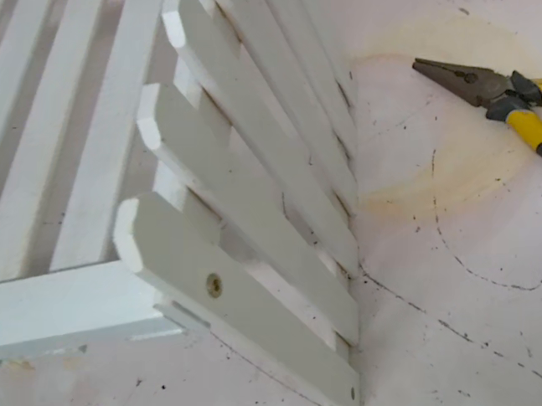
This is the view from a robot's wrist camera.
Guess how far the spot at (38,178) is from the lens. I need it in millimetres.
237
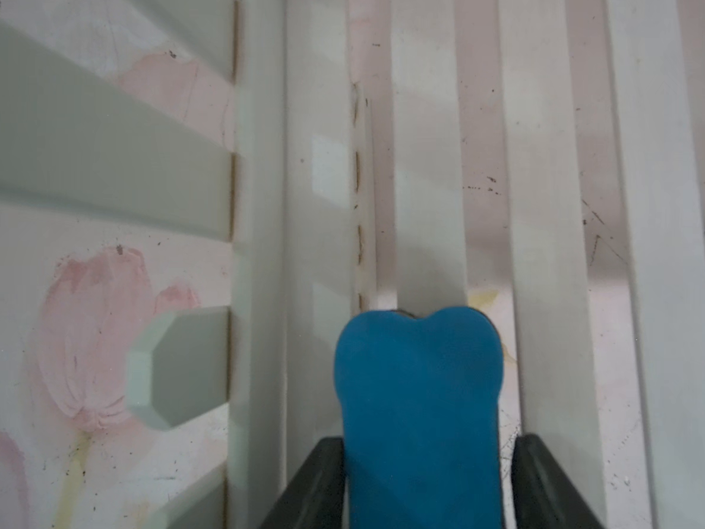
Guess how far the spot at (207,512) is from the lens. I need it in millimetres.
97
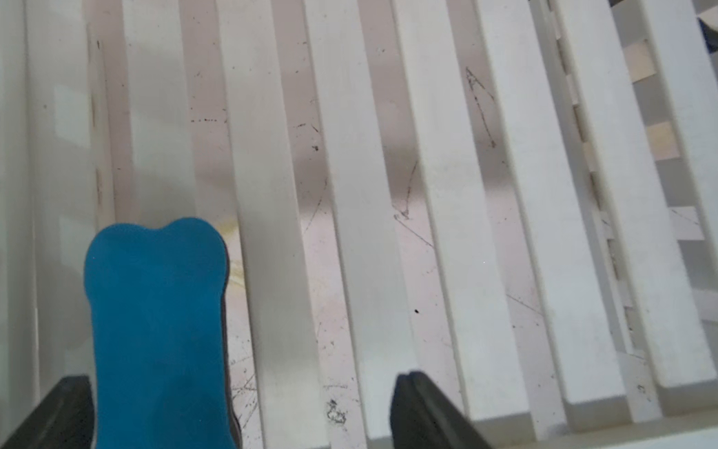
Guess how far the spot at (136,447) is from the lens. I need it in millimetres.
117
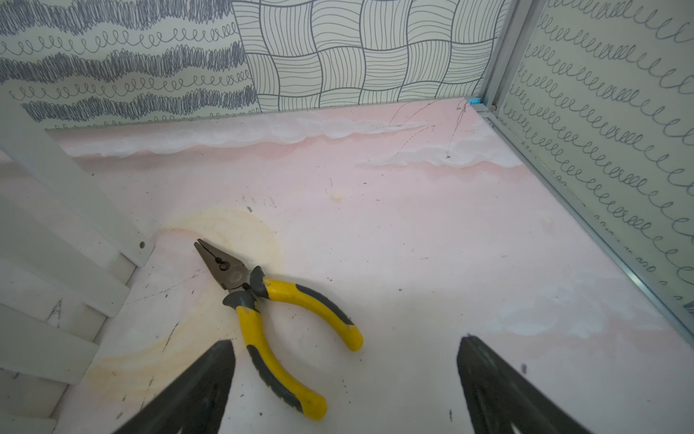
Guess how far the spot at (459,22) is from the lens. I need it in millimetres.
353
